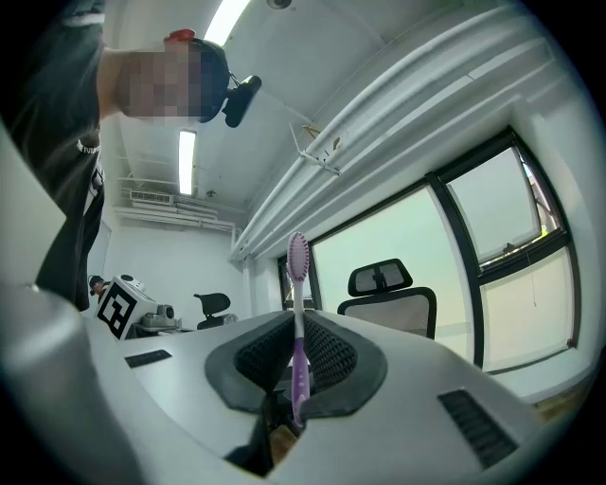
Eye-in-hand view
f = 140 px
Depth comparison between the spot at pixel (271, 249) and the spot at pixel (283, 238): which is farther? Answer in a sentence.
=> It's the spot at pixel (271, 249).
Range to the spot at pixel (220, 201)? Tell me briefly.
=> Looks like 3.08m.
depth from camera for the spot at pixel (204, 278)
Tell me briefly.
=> Approximately 2.69m.
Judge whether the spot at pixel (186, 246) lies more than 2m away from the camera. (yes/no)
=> Yes.
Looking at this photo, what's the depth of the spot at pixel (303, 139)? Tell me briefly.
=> Depth: 1.81m.
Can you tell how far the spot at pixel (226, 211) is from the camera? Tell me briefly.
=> Approximately 3.21m.
